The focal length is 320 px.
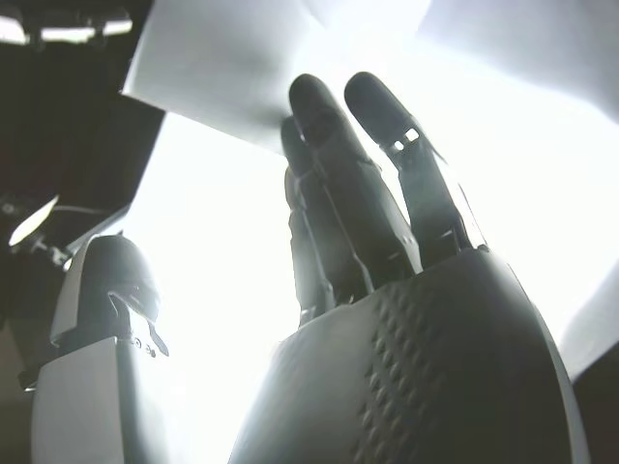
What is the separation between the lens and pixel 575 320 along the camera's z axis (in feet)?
0.776

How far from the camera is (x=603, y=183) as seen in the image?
0.758 ft

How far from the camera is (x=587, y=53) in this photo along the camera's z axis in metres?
0.241

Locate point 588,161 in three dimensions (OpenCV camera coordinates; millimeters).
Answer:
(193, -64, 236)

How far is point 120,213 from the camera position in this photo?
0.496 m

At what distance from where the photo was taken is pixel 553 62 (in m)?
0.250

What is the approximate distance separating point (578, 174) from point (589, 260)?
6.5cm

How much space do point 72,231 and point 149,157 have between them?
0.153 meters

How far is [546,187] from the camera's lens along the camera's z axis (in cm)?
25.1

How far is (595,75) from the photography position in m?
0.238

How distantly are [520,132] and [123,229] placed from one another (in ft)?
1.791

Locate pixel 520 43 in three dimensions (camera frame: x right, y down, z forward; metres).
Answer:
(0.158, -0.170, 0.261)

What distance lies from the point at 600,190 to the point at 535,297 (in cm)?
9.1

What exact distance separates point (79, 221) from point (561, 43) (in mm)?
597

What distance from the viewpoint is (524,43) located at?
0.260m

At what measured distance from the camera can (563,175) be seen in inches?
9.63

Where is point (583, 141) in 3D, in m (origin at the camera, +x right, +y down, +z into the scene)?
(0.191, -0.080, 0.239)

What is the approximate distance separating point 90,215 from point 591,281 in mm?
600
